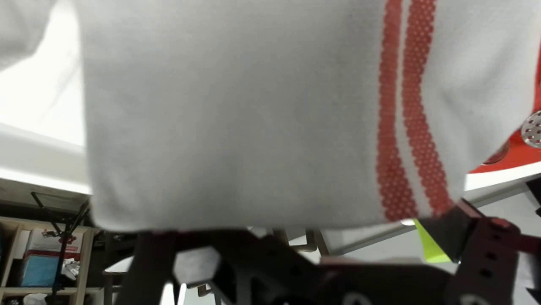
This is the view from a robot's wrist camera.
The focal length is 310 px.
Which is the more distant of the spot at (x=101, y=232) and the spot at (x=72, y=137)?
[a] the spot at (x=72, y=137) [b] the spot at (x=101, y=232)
b
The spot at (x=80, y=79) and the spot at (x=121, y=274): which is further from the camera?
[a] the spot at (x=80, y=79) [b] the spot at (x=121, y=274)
b
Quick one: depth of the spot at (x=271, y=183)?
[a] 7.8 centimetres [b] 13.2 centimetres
a
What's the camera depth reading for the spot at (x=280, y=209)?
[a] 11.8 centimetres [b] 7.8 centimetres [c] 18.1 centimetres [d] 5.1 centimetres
b
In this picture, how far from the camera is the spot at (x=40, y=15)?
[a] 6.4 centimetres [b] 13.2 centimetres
b
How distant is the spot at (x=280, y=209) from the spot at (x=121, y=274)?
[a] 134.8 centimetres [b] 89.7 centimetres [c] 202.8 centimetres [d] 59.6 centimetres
c
